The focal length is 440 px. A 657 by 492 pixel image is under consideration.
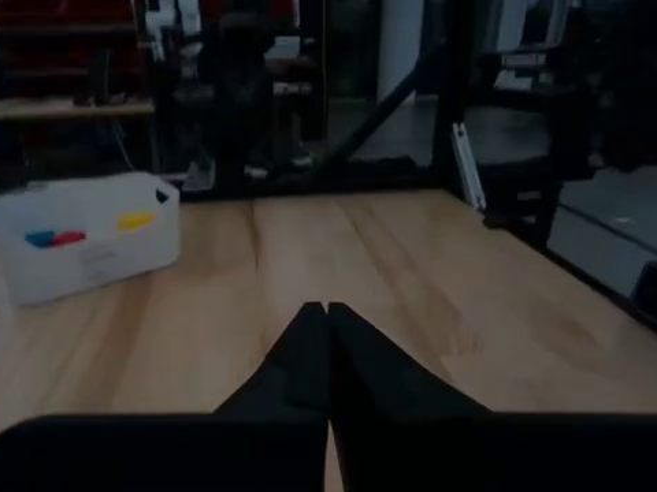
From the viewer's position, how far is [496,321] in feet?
1.34

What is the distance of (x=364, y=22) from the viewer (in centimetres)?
499.2

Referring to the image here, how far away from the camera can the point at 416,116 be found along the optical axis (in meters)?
0.80

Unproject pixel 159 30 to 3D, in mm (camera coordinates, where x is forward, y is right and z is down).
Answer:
(2332, -917, -1170)

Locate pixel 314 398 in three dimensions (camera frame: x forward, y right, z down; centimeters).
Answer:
(6.2, -0.2, 2.1)

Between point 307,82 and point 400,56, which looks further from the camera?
point 400,56

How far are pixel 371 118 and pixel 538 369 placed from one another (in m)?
0.50

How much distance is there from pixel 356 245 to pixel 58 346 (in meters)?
0.34

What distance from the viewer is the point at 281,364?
0.07 m

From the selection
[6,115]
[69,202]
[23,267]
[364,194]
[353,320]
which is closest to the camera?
[353,320]

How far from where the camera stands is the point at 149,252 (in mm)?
468

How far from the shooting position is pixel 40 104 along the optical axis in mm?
2660

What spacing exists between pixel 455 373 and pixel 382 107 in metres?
0.50

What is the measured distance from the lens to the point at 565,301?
44.5 cm

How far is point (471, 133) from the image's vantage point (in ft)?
2.74

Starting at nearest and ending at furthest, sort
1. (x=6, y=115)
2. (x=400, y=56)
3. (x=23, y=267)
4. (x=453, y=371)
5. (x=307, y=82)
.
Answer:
(x=453, y=371)
(x=23, y=267)
(x=307, y=82)
(x=6, y=115)
(x=400, y=56)

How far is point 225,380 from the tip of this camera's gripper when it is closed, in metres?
0.25

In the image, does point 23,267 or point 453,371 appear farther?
point 23,267

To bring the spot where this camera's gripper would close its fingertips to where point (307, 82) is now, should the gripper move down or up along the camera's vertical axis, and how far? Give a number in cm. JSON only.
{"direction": "up", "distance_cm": 22.9}

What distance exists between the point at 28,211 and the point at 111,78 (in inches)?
126.55

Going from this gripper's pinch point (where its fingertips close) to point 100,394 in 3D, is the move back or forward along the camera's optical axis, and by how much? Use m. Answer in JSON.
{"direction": "forward", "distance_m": 0.199}

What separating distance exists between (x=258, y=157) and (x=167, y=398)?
51.2 cm

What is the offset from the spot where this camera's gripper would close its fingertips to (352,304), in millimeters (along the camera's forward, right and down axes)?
(323, 22, 36)

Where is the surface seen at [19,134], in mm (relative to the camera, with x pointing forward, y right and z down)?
(3159, -2342, -848)

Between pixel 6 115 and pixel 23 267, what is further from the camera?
pixel 6 115

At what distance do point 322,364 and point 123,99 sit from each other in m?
3.10

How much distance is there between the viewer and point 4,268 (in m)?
0.39
